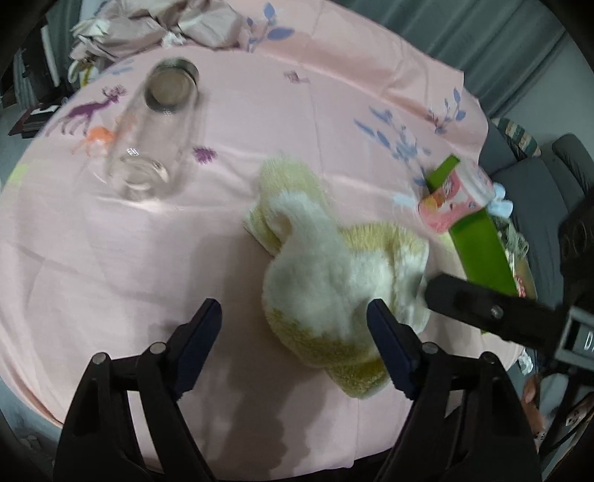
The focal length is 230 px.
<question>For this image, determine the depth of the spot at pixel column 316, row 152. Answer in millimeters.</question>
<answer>246</answer>
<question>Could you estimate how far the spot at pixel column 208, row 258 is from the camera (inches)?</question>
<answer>5.8</answer>
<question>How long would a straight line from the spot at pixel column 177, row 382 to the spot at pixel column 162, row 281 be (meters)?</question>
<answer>0.088</answer>
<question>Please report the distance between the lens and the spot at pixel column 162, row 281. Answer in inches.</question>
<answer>5.0</answer>
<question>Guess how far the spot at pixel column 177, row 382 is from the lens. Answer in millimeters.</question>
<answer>58</answer>
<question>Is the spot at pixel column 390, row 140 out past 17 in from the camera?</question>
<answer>No</answer>
